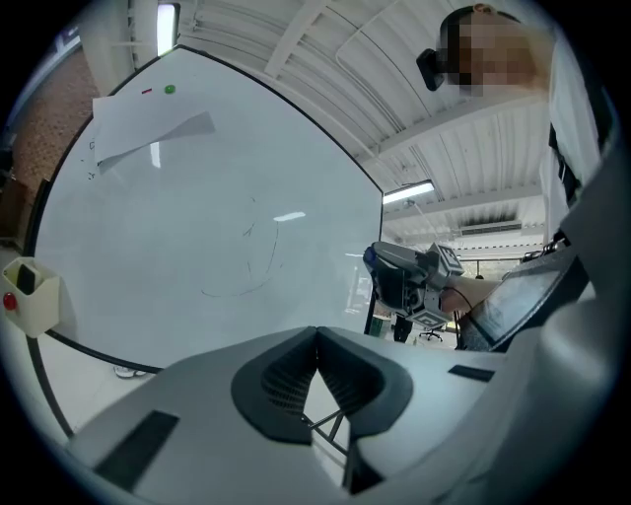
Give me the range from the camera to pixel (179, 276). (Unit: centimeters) ~26 cm
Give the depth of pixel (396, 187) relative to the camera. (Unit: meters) ~2.44 m
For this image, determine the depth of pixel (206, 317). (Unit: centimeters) ~29 cm
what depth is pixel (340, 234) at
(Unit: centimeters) ~60 cm
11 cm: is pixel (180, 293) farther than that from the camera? yes
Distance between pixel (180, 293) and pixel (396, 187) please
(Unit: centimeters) ~311 cm
